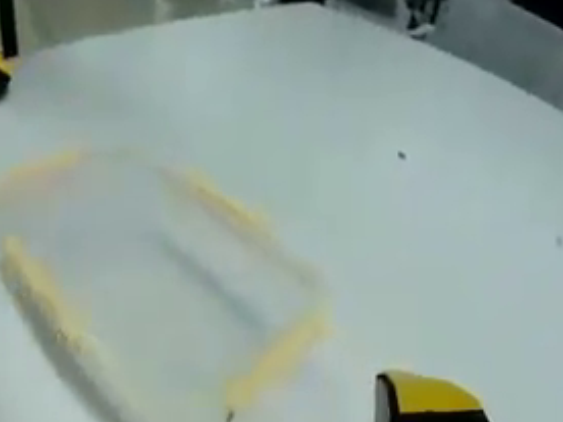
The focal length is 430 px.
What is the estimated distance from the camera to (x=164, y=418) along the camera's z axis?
20.1 centimetres

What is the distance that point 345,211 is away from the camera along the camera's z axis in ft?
1.227

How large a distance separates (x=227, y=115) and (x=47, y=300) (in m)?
0.346

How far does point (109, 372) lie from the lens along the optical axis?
0.696ft

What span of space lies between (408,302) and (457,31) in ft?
3.906

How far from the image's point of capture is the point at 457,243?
14.55 inches

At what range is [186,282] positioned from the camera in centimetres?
27.5

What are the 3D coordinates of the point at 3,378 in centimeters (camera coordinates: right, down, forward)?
(-14.4, 9.7, 18.7)

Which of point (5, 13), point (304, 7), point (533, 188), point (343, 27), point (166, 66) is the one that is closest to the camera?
point (533, 188)

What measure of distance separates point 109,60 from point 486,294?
1.792 ft

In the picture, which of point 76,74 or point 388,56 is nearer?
point 76,74

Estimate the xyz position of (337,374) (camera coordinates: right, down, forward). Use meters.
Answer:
(0.038, 0.097, 0.247)

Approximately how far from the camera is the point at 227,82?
0.543m

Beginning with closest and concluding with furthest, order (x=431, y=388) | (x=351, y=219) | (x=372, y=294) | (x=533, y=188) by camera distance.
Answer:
(x=431, y=388), (x=372, y=294), (x=351, y=219), (x=533, y=188)

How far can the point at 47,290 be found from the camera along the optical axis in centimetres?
16.3

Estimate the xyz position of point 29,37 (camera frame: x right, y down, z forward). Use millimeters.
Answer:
(-1725, -1234, 2481)

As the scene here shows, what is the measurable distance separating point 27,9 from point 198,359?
3958mm

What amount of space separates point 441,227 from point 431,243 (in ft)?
0.101

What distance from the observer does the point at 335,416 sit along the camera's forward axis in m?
0.224

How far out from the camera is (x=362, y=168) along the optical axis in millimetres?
436

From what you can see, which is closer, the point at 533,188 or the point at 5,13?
the point at 533,188

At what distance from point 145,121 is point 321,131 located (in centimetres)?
19.4

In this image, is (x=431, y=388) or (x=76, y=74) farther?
(x=76, y=74)
